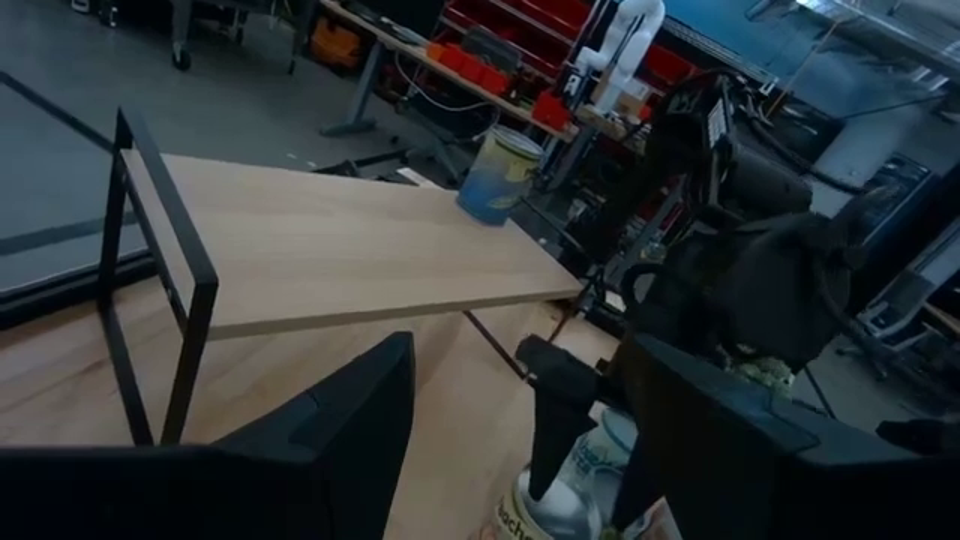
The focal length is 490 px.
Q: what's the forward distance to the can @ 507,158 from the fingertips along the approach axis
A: 43.9 cm
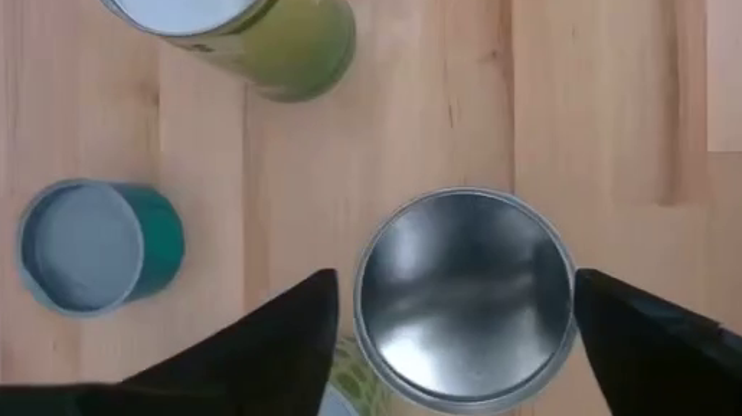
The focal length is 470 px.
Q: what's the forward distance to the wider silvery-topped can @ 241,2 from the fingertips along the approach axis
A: 5.9 cm
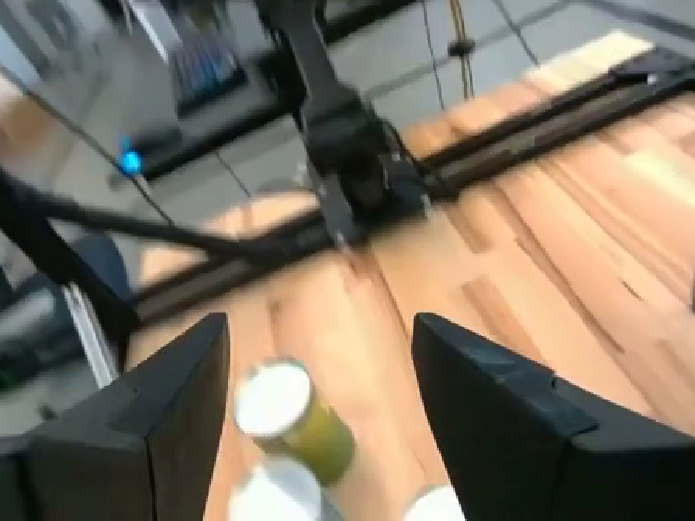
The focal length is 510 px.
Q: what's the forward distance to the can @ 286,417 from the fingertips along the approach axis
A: 19.8 cm
